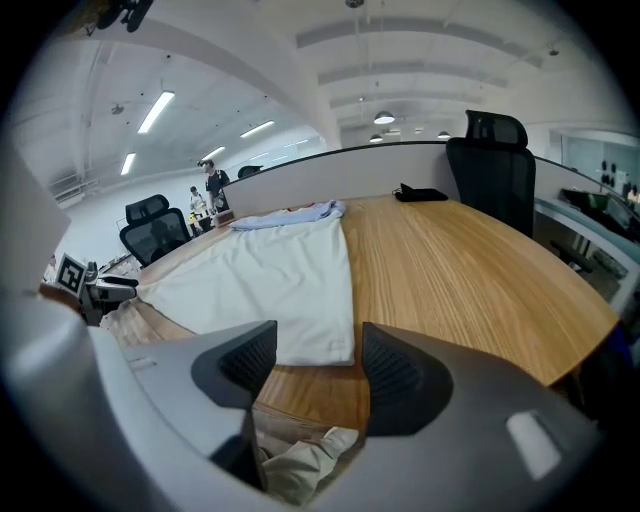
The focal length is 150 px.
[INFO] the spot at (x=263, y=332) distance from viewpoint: 7 cm
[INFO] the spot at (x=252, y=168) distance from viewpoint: 136 cm
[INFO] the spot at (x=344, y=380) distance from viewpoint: 9 cm
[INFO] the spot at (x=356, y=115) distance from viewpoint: 467 cm
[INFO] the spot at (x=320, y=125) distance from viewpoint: 324 cm
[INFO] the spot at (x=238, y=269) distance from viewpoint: 26 cm
